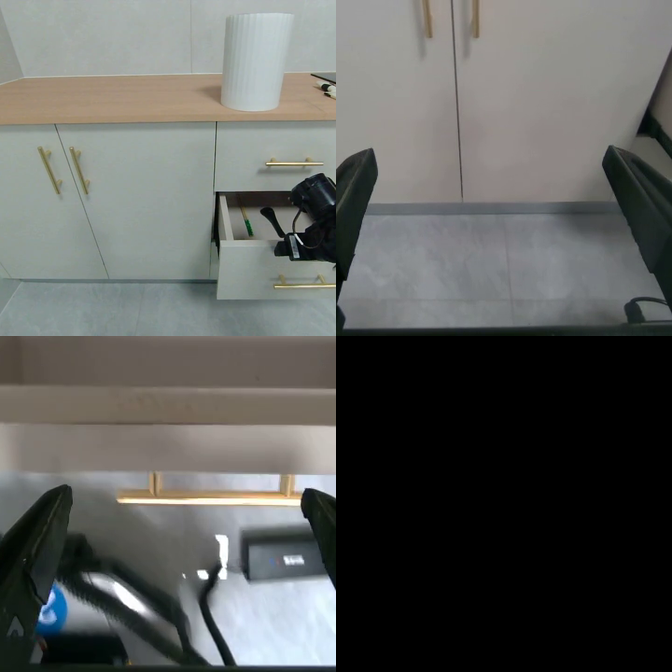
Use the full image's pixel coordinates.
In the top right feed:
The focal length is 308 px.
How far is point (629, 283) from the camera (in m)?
0.823
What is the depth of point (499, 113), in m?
0.678
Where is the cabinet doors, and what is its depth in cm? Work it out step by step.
Location: (526, 93)
Opposite edges: (458, 100), (648, 100)
Apparent span = 648 - 458 = 190 px
Real span ≈ 41.0 cm
Distance = focal length * real span / apparent span = 308 * 41.0 / 190 = 66.5 cm
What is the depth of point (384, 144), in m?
0.730
